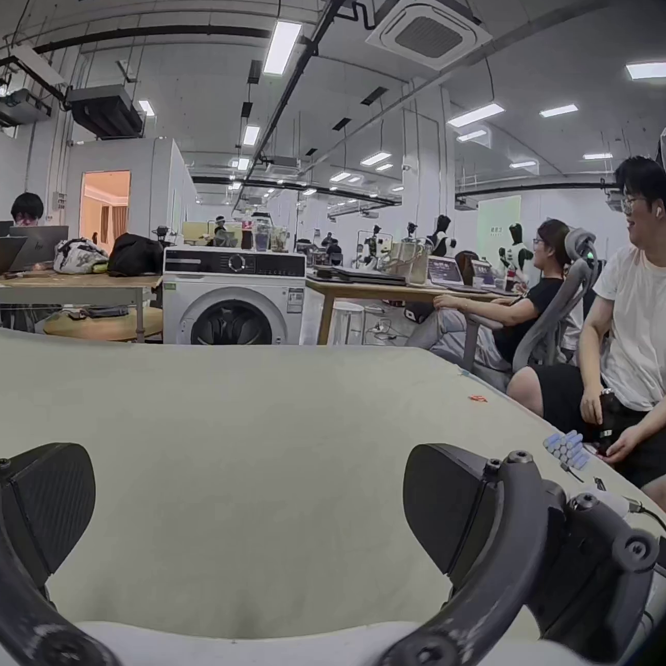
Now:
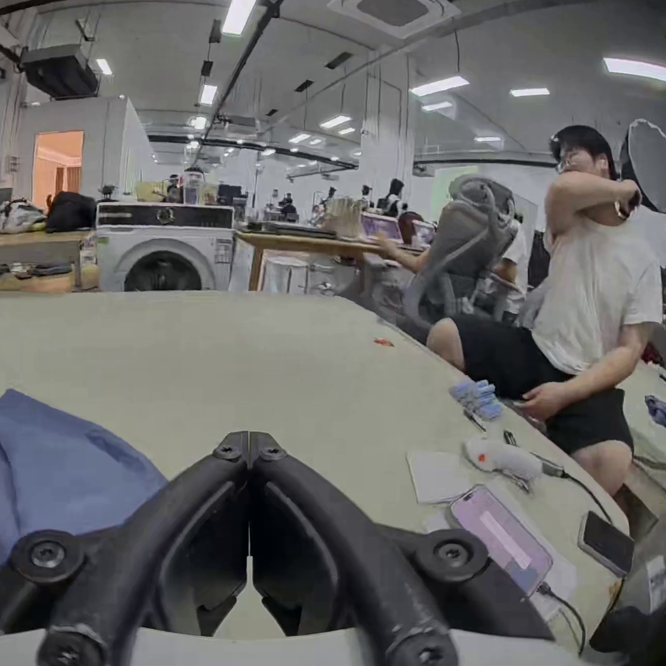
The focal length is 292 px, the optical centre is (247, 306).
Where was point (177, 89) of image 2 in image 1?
[218, 130]
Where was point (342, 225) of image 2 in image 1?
[411, 270]
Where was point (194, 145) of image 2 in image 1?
[236, 186]
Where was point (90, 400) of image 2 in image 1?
[208, 489]
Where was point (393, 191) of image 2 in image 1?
[441, 228]
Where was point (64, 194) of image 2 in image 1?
[123, 236]
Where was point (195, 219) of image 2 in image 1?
[267, 267]
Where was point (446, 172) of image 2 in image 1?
[489, 204]
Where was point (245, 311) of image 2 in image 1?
[337, 368]
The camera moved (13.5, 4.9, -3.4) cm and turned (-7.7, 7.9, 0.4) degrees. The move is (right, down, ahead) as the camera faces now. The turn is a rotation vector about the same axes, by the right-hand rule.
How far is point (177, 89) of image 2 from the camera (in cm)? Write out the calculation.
Same point in image 1: (218, 130)
Lens distortion: too large to triangulate
Depth ~ 626.3 cm
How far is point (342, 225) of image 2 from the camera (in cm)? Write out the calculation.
Same point in image 1: (411, 270)
Lens distortion: too large to triangulate
Depth ~ 134.3 cm
